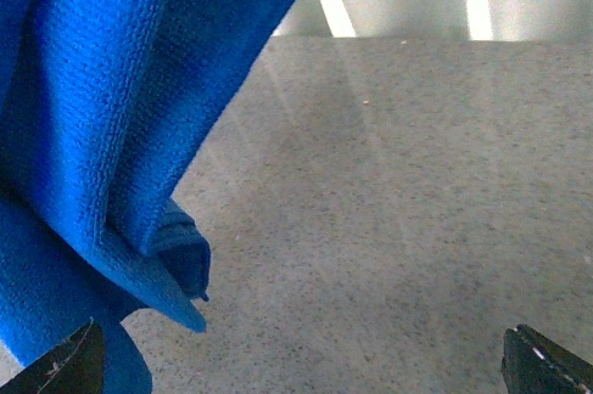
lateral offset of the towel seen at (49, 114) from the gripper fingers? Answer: left: 5.8 cm
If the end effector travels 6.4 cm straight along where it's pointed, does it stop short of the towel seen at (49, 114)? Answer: no
